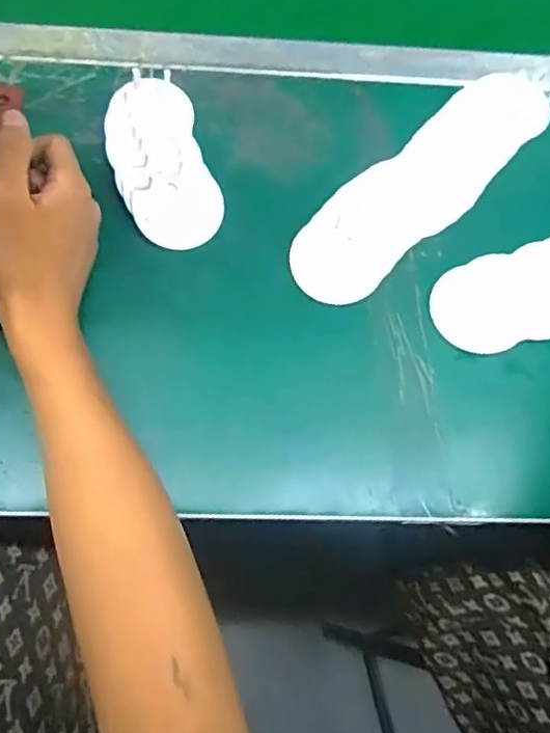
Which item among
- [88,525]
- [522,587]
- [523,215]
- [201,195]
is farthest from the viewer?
[522,587]

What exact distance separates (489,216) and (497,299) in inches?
2.68

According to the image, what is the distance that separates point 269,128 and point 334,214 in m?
0.09

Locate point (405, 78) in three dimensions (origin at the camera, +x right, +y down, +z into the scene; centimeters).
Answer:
(10.4, -24.2, 53.2)

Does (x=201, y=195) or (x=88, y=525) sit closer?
(x=88, y=525)

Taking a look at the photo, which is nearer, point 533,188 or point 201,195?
point 201,195

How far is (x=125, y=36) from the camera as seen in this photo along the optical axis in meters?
0.49

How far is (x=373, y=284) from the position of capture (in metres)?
0.45

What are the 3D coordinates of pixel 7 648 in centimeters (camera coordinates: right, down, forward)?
(-18.0, 18.5, 41.7)

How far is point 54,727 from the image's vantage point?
16.86 inches

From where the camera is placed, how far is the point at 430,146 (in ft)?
1.62

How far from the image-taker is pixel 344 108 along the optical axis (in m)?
0.50

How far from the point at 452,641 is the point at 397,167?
0.42 metres

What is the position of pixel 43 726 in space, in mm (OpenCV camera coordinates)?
(-157, 236, 423)

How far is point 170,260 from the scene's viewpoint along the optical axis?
43.9 centimetres

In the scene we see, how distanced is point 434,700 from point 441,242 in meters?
0.76

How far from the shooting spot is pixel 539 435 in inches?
17.36

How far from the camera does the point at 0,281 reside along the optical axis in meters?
0.34

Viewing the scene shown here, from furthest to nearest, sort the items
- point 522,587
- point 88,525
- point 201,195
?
point 522,587 → point 201,195 → point 88,525

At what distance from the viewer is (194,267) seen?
0.44 meters

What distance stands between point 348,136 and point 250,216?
104 millimetres

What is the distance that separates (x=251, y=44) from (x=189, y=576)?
418 mm
